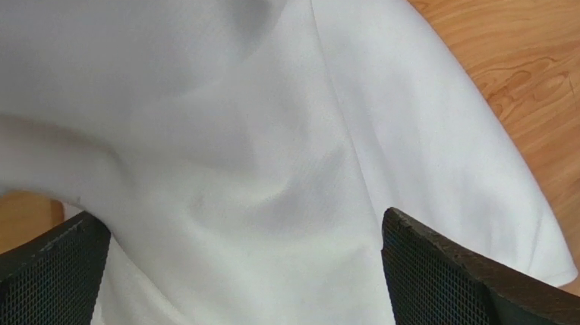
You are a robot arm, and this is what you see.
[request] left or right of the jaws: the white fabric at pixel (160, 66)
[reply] left
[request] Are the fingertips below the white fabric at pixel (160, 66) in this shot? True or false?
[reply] True.
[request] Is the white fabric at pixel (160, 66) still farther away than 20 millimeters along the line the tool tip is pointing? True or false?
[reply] True.
